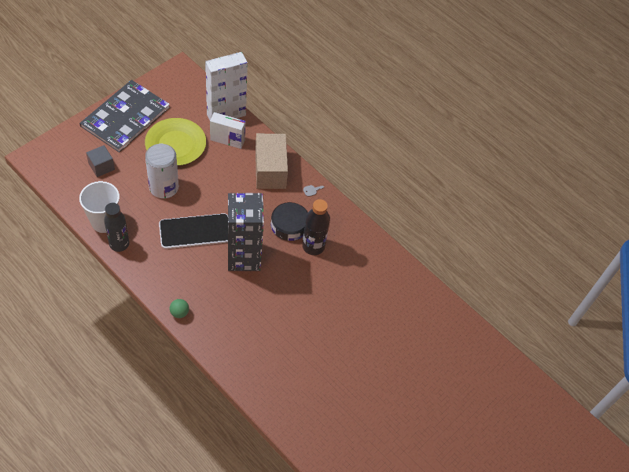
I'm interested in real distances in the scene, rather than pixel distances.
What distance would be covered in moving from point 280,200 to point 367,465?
63.1cm

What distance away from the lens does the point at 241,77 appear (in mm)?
1956

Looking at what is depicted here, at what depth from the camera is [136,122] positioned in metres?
2.020

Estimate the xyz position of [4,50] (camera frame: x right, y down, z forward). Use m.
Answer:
(-1.122, -0.670, 3.102)

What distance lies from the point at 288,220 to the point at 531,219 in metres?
1.293

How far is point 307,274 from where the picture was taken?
1.854 m

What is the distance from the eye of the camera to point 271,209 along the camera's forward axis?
6.355 feet

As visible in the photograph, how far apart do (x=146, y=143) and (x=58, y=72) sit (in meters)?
1.258

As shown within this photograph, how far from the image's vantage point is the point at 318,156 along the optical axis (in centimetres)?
296.8

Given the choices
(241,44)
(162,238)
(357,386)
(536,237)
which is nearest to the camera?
(357,386)

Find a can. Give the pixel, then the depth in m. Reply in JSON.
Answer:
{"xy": [288, 221], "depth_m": 1.882}

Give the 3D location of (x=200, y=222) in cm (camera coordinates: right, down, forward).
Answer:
(-25.2, -3.0, 189.2)

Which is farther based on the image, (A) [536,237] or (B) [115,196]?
(A) [536,237]

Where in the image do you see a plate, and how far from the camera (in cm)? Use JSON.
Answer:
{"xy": [178, 138], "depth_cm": 201.8}

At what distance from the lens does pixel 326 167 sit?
2946 millimetres

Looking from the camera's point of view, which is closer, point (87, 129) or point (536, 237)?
point (87, 129)

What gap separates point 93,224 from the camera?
72.29 inches

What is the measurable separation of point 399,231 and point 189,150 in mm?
1025

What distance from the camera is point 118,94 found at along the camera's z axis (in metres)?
2.061
